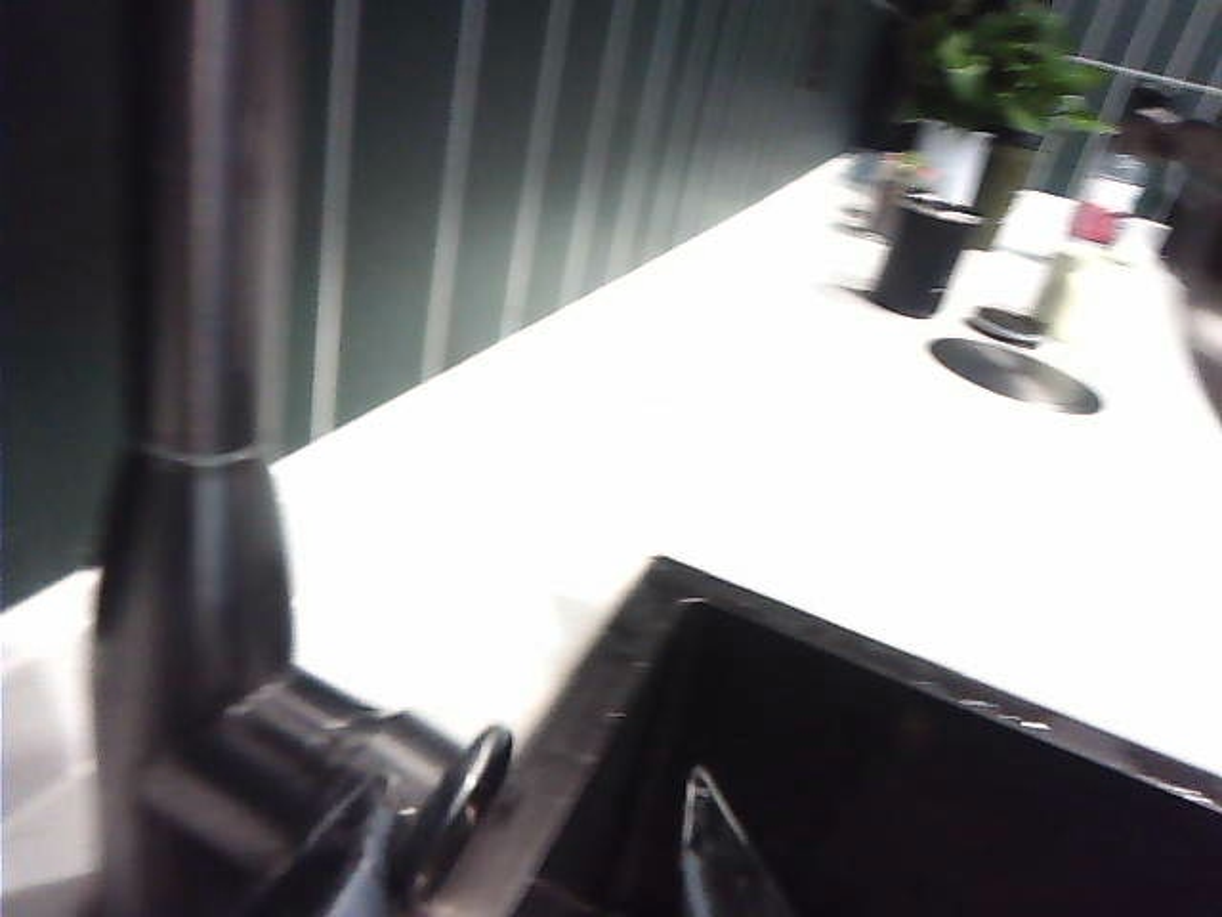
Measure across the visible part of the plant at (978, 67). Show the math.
Actual size ≈ 29.0 cm
Opposite edges: (909, 67), (1091, 67)
Size in the image = 1091 - 909 = 182 px
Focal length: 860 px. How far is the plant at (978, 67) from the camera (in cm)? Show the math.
Distance = focal length * actual size / size in the image = 860 * 29.0 / 182 = 137.0 cm
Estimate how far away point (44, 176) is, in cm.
19.5
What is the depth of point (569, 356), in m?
0.518
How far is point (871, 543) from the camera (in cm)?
47.0
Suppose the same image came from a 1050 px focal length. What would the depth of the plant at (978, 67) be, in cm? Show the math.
Distance = focal length * actual size / size in the image = 1050 * 29.0 / 182 = 167.3 cm
